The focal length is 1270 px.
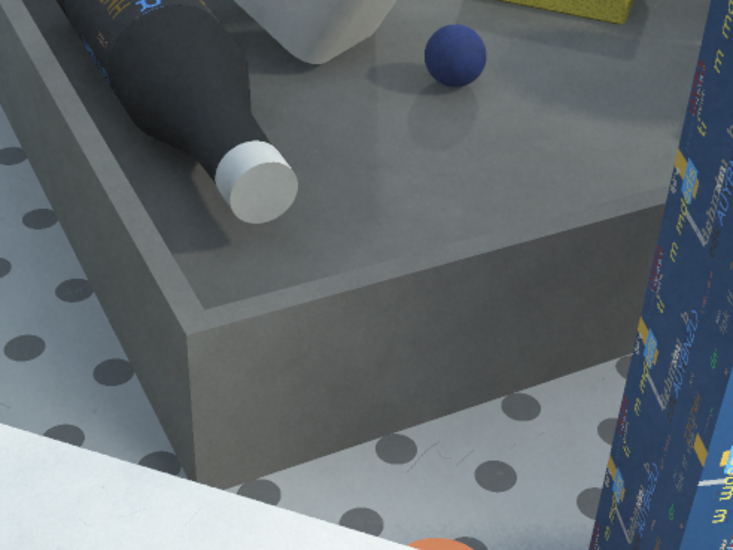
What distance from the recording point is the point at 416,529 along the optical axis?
434 millimetres

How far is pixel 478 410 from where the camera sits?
480 millimetres

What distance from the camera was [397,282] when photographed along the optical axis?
423 millimetres

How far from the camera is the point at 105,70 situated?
60.4cm

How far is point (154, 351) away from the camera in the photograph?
1.466 ft

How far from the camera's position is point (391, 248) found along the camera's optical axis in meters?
0.55

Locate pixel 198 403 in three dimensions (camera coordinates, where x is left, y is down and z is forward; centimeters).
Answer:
(5.4, 4.2, 41.5)

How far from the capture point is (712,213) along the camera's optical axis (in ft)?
0.95

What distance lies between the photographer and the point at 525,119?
64.1 cm

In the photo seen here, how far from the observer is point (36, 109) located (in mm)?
543

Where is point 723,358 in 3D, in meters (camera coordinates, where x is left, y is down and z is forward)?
(-0.083, 0.019, 0.289)
